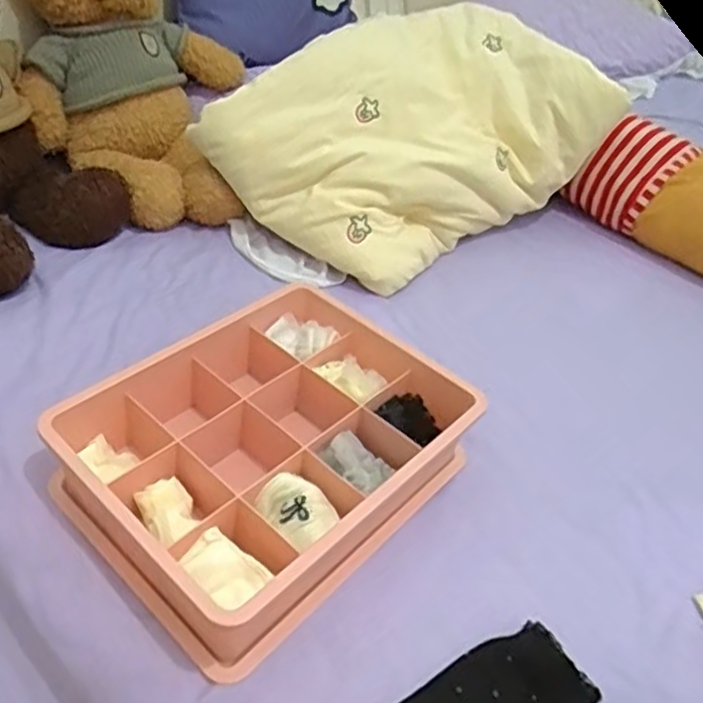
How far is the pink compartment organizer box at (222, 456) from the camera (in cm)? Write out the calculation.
Endpoints: (155, 618), (427, 358)
True size ≈ 31.0 cm
Size in the image = √((427 - 155)² + (618 - 358)²) = 376 px
Focal length ≈ 700 px
Depth = focal length × true size / size in the image = 700 × 31.0 / 376 = 57.7 cm
